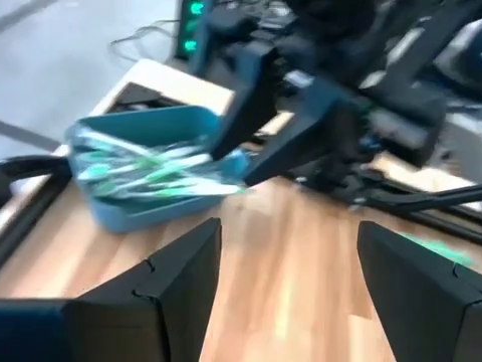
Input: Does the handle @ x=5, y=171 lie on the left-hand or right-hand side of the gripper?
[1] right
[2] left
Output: [2]
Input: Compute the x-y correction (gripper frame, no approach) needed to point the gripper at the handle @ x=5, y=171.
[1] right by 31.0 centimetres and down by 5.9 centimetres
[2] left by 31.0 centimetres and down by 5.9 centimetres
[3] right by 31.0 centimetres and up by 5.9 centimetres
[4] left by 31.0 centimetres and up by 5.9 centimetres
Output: [2]
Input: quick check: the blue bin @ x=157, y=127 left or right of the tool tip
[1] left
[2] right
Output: [1]
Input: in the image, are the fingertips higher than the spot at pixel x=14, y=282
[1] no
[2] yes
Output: [2]
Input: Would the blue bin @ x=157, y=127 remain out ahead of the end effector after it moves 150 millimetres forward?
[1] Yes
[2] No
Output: [1]
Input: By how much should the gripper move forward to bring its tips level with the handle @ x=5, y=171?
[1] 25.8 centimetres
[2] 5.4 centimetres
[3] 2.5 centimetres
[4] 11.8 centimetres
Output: [1]
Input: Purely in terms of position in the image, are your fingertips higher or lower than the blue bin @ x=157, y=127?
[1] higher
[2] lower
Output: [2]
